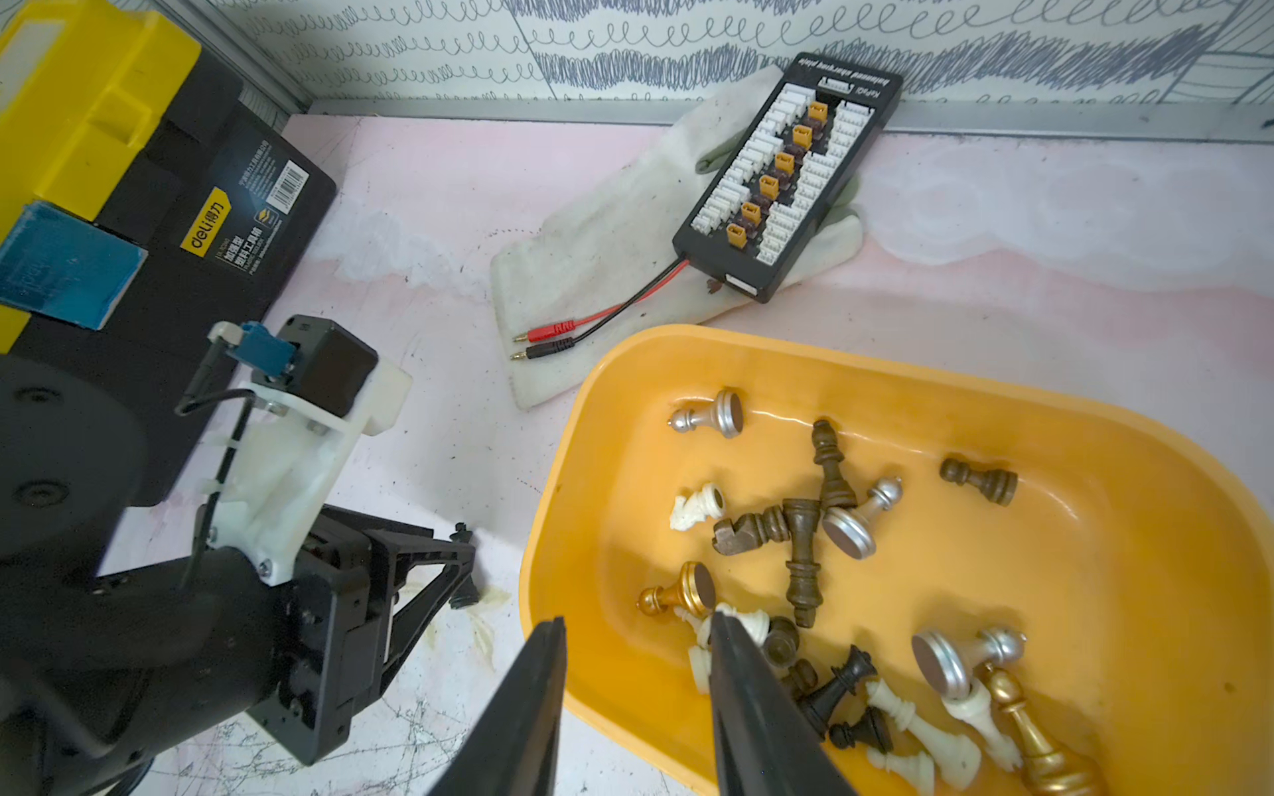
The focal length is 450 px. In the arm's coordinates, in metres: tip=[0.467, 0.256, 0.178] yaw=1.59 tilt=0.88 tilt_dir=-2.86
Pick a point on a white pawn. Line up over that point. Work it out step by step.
White pawn: pixel (957, 755)
Spot straight below the gripper: (720, 605)
Gap right in the image ≈ 0.090 m
Gap up in the image ≈ -0.048 m
Image right, in the arm's axes = (cos(yaw), sin(yaw)) = (cos(1.59), sin(1.59)) = (-0.019, 1.000)
Image up, in the arm's axes = (-sin(yaw), cos(yaw)) = (-1.000, -0.019)
Move = gap right · image right + gap up · image up = 0.090 · (-0.019, 1.000) + (-0.048) · (-1.000, -0.019) = (0.046, 0.091) m
Target = tip + move = (0.467, 0.256) + (0.046, 0.091) = (0.513, 0.347) m
Length of the move = √(0.046² + 0.091²) = 0.102 m
Lined up already (within 0.02 m)? 0.102 ≥ 0.02, so no
